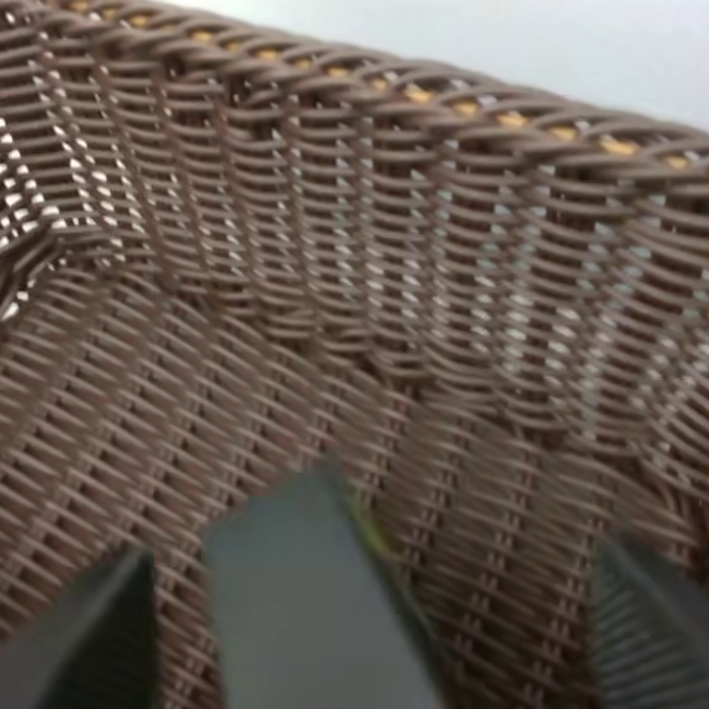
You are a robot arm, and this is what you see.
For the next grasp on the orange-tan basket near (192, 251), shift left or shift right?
Left

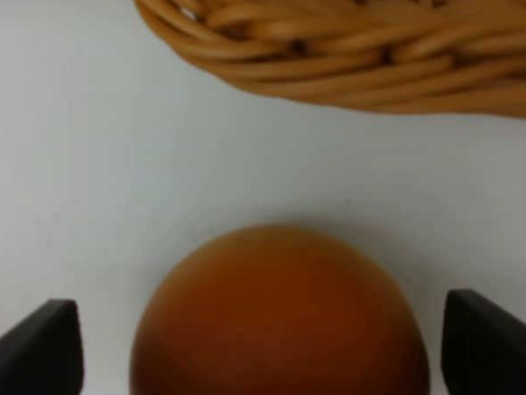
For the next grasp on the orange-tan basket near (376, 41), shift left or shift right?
Right

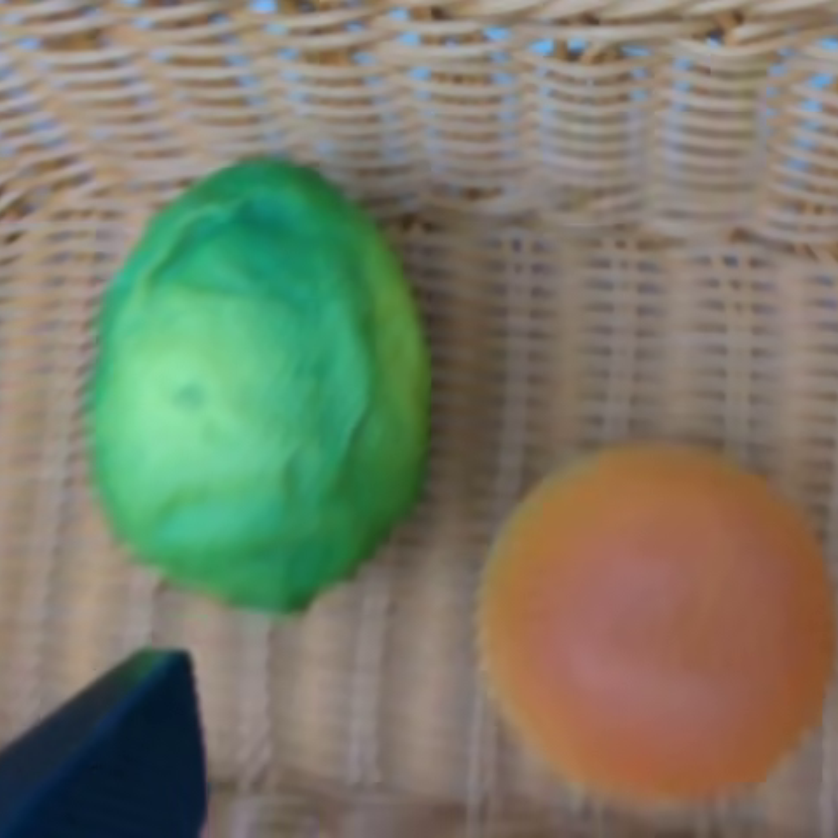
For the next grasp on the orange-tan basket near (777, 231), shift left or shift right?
Right

